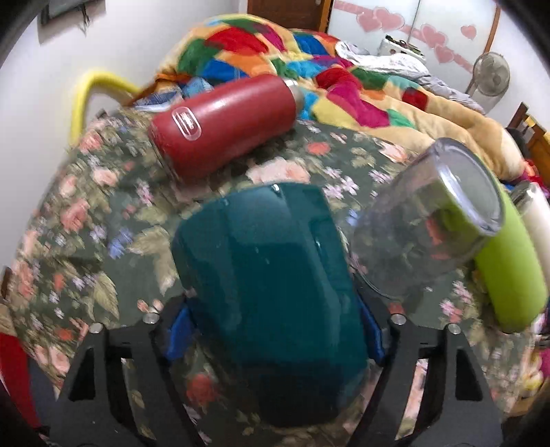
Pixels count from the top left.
Which of the two, the spot at pixel x=446, y=202 or the spot at pixel x=171, y=177, is further from the camera?
The spot at pixel x=171, y=177
I'd like the distance from the camera to the spot at pixel x=275, y=261.
6.6cm
Tell me how far it is between the spot at pixel x=171, y=177 and the spot at pixel x=241, y=198.
11.7cm
how far away is the spot at pixel x=291, y=362 from the camera in this shot
6.1cm
Where along the depth axis is the spot at pixel x=327, y=279, counting from the camera?
6.9cm
How far from the camera would you say the spot at pixel x=296, y=324 is?
6.3cm
Looking at this photo, what's the depth of the spot at pixel x=241, y=198?
7.0cm
